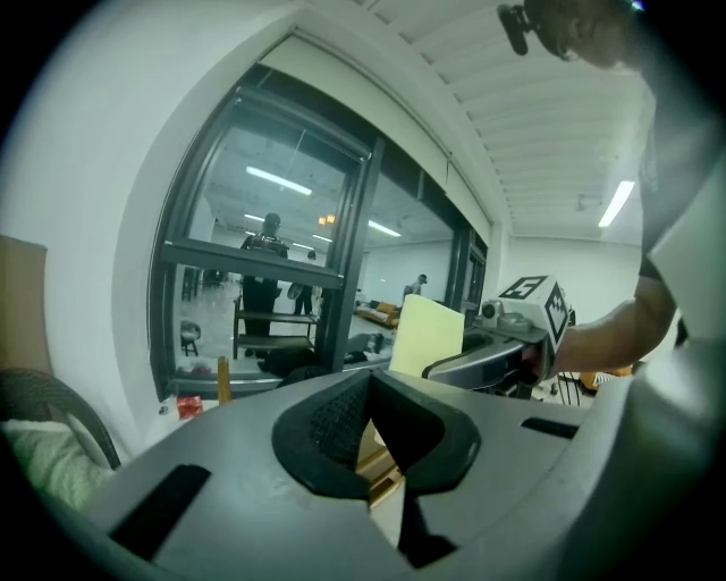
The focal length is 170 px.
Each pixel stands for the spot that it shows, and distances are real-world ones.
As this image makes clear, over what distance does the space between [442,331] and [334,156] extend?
1115 millimetres

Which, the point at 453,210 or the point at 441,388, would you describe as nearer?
the point at 441,388

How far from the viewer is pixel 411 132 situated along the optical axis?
3.469ft

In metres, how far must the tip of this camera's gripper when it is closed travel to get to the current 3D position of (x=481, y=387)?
0.114

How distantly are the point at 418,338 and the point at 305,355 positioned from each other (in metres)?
1.056

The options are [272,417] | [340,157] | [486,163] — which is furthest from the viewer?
[486,163]

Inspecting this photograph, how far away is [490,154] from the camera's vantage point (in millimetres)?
1461

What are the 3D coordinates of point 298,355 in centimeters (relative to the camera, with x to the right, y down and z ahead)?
(-43.0, 43.5, 100.7)

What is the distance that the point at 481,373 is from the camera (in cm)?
13.2

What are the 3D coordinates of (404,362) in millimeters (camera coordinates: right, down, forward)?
(35, 68, 146)

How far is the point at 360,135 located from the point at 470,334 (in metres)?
1.266

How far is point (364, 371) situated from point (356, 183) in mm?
1072

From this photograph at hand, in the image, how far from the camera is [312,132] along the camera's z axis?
70.2 cm

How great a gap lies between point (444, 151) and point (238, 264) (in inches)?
76.60

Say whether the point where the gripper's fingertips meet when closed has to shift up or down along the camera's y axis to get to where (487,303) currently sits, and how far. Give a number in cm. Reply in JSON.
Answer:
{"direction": "up", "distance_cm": 3.3}

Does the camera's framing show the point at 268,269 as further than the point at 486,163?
No

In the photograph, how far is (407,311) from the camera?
0.551ft

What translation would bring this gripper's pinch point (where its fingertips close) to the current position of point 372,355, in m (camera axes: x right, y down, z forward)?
(0.052, 0.606, 1.475)

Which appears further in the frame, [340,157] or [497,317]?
[340,157]

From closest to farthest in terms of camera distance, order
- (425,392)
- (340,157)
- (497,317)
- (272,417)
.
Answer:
1. (272,417)
2. (425,392)
3. (497,317)
4. (340,157)

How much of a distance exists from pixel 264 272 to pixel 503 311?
0.808m

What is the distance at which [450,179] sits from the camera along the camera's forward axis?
1480 mm

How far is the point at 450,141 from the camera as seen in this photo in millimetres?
1244

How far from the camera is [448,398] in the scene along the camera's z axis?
0.063 m

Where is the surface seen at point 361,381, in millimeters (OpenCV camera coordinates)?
(-3, 56, 95)

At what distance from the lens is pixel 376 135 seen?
92.2 centimetres

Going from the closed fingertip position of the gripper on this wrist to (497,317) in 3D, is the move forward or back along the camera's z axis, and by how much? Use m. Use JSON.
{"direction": "forward", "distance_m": 0.067}
